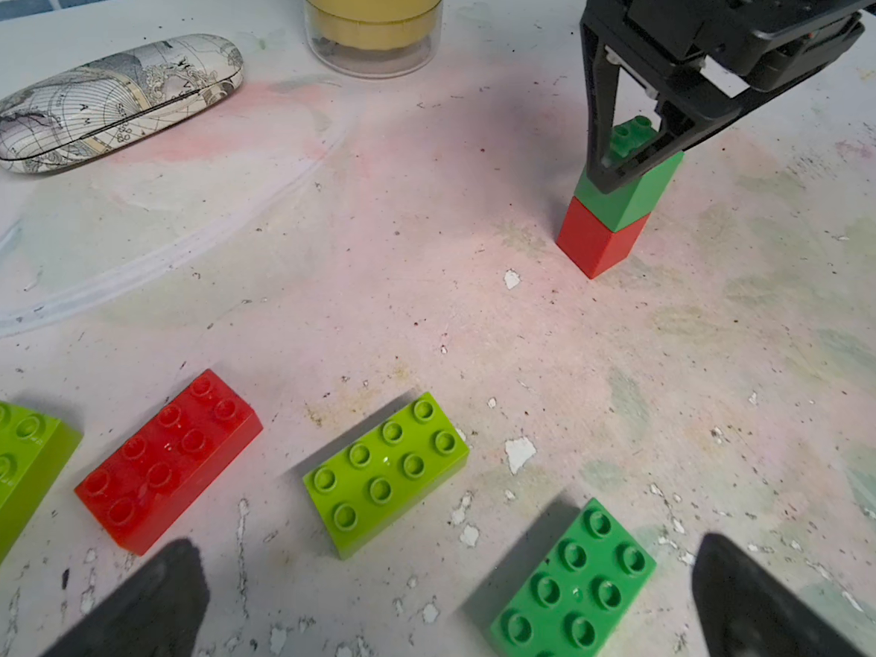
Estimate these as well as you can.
> Asked to hand over the right-hand one of the two as seen in the picture, which would you give, the loose bricks or the long green brick at x=570, y=592?
the long green brick
> Which border of the frame, left or right, lies furthest from the long green brick at x=570, y=592?
left
> For the loose bricks to stay on its side of the gripper but get farther away, must it move left or right in the camera's view?
left
